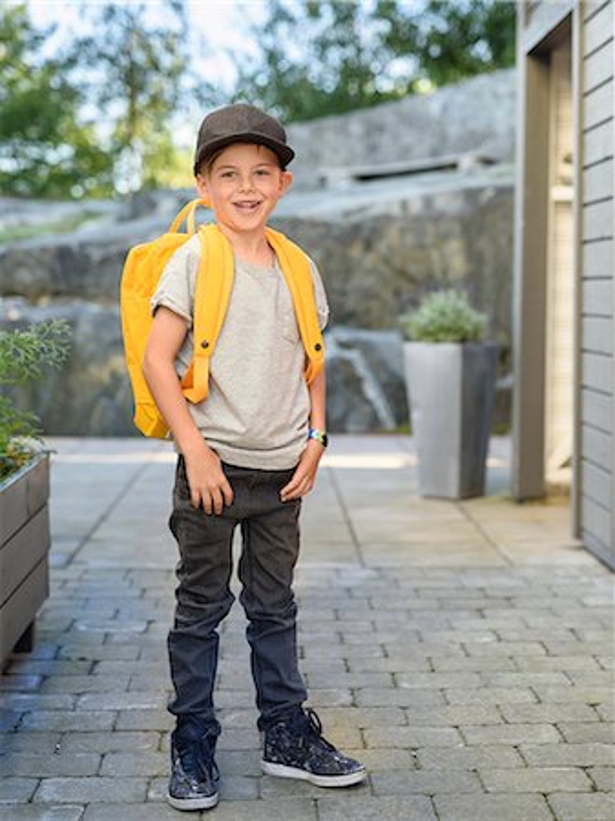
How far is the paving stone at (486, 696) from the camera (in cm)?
399.8
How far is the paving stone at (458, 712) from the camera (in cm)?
380.7
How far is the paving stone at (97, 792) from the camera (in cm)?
321.7
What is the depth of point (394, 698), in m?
3.980
